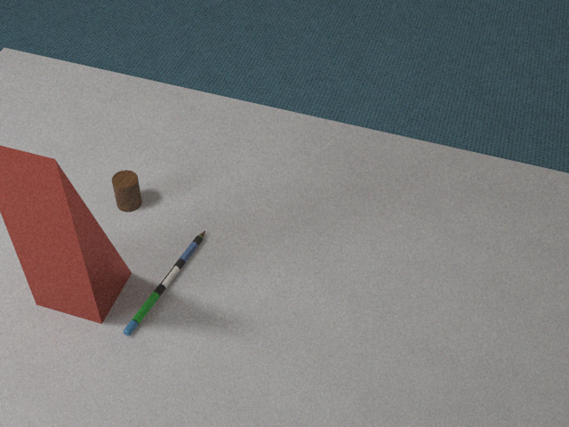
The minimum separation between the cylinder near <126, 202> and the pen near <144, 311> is 3 inches.
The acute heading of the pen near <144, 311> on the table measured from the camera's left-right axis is 64°.
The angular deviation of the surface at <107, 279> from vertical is 0°.
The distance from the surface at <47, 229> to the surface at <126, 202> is 7 inches.
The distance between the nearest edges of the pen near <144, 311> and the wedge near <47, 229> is 1 inch.
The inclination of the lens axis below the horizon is 47°.
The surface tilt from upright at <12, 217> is 0°.
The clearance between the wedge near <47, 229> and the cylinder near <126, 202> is 3 inches.
